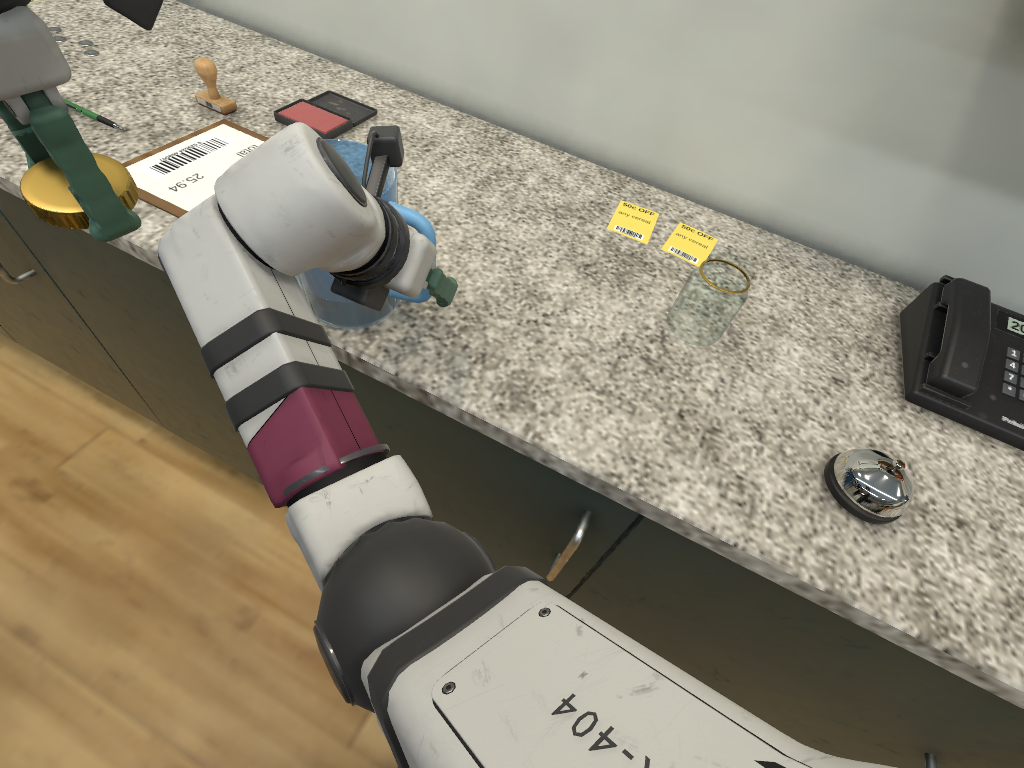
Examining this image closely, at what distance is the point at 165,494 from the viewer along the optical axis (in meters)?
1.317

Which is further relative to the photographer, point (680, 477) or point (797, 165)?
point (797, 165)

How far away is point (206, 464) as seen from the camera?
138.3cm

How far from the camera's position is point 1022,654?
46.6 cm

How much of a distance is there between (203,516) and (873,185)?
5.311 feet

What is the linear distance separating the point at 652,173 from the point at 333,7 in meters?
0.700

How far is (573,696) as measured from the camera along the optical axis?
131 mm

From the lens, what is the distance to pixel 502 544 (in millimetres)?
816

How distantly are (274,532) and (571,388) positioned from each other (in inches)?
42.29

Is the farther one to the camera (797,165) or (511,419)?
(797,165)

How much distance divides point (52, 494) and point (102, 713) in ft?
1.902

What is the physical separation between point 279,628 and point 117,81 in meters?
1.156

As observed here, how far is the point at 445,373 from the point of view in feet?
1.861

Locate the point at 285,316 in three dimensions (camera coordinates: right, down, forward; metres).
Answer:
(-0.127, -0.038, 0.274)

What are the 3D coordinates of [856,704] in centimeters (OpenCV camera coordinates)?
(45.6, 42.4, 64.9)

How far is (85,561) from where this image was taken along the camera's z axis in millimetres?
1192

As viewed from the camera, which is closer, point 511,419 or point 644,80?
point 511,419

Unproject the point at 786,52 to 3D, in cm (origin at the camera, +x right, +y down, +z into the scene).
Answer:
(39.4, -47.6, 70.5)

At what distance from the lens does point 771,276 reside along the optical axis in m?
0.784

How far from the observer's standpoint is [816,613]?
0.546 m

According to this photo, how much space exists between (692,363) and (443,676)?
56.3 cm

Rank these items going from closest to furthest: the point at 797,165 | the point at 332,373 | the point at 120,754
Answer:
the point at 332,373 < the point at 797,165 < the point at 120,754

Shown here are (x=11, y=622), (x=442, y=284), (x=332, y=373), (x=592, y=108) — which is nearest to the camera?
(x=332, y=373)
